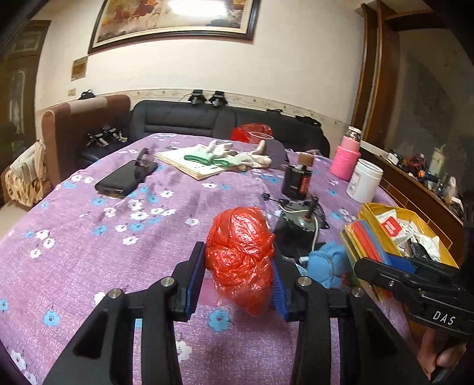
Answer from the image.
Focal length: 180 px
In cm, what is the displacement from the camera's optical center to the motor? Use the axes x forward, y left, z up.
(20.9, -7.5, -4.2)
